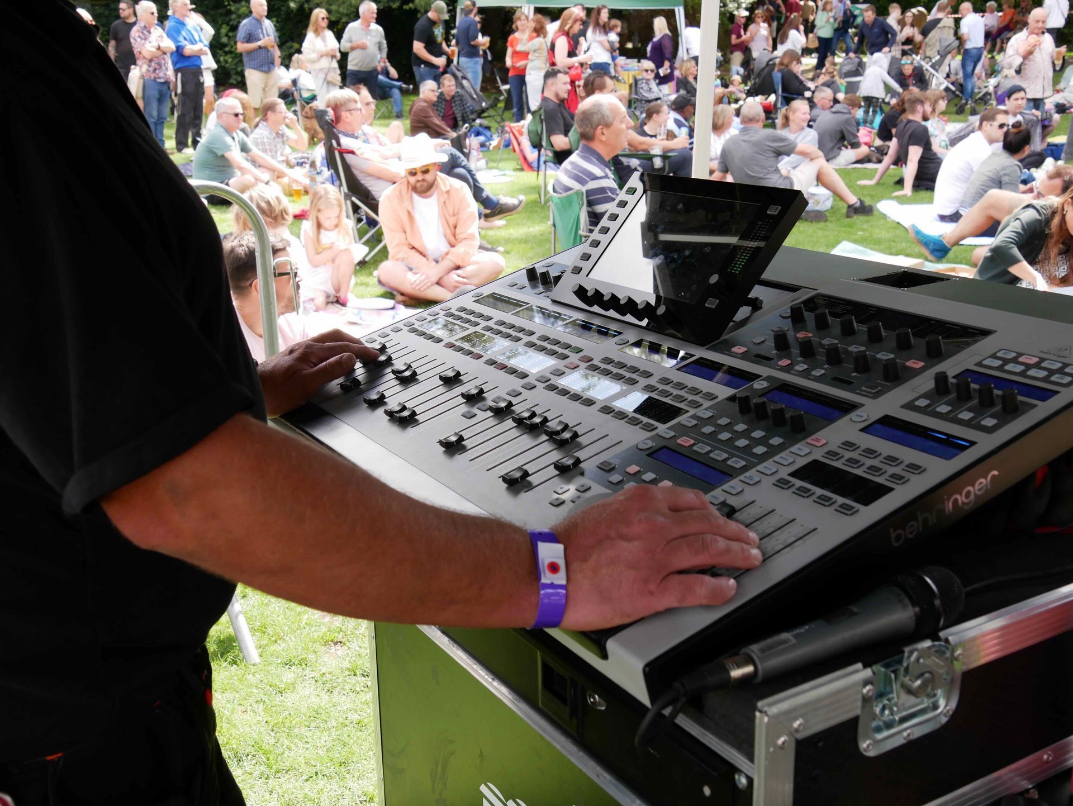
- the metal case latch end-to-end length (centimeters): 13
